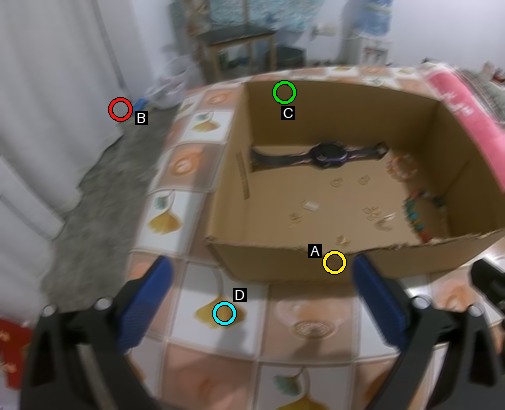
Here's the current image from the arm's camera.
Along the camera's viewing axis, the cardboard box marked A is 14.9cm out.
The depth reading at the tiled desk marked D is 21.5cm.
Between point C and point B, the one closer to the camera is point C.
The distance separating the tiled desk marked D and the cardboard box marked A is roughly 13.2cm.
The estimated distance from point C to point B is 148.1cm.
